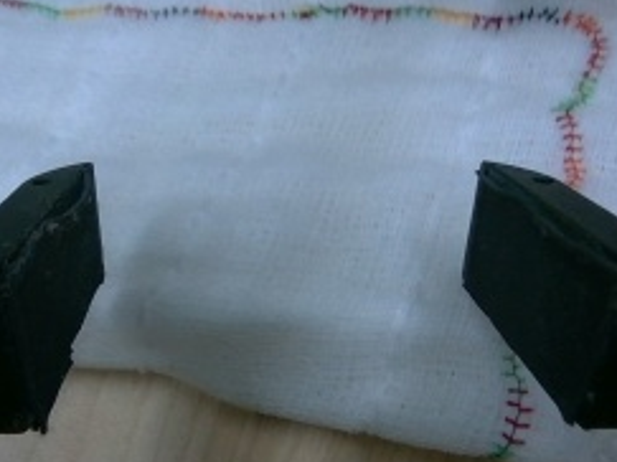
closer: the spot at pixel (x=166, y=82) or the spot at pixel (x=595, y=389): spot at pixel (x=595, y=389)
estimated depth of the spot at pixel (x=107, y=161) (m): 0.12
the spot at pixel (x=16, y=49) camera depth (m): 0.15
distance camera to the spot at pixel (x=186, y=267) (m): 0.11
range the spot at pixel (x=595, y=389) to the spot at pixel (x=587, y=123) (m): 0.07
